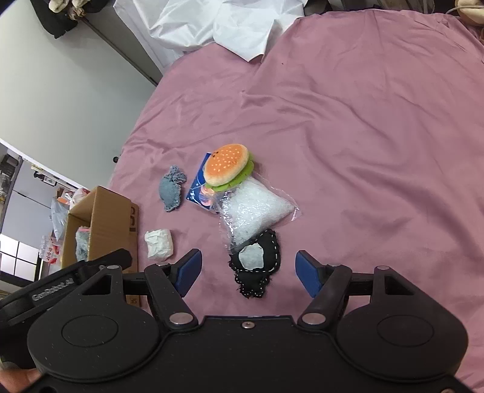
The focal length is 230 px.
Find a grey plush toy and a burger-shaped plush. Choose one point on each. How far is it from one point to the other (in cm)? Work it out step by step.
Grey plush toy: pixel (170, 190), depth ≈ 32.6 cm
Burger-shaped plush: pixel (229, 165), depth ≈ 24.0 cm
Offset in the image plane ≈ 9.9 cm
Depth offset = 32.6 − 24.0 = 8.6 cm
Distance = √(offset in the image plane² + depth offset²) = √(9.9² + 8.6²) = 13.1 cm
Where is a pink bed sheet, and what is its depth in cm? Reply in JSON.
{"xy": [360, 116], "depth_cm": 23.0}
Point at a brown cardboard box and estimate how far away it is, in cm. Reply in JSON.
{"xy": [109, 214], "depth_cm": 32.2}
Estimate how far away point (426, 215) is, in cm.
15.8
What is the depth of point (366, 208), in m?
0.190
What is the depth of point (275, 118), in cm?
29.7
